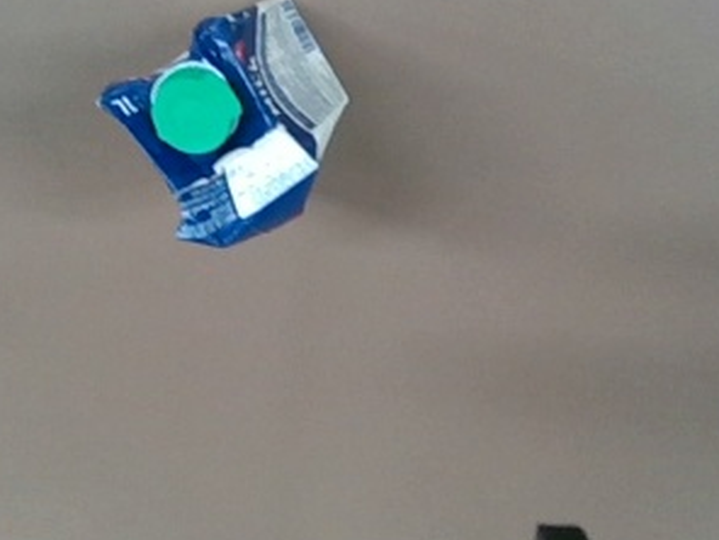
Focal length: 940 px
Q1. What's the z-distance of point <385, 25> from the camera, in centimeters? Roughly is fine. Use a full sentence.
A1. From the viewpoint of this photo, point <385, 25> is 52 centimeters away.

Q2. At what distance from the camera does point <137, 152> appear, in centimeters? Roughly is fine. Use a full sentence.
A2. The camera sees point <137, 152> at a depth of 55 centimeters.

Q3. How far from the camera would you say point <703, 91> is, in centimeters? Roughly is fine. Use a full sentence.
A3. Looking through the camera, point <703, 91> is about 53 centimeters away.

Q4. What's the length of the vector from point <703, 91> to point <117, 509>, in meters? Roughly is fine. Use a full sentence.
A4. The 3D distance between point <703, 91> and point <117, 509> comes to 0.45 meters.

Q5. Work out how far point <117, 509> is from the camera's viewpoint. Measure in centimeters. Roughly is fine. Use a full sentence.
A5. Point <117, 509> is at a depth of 62 centimeters.

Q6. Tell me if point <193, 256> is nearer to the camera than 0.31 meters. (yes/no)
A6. No.

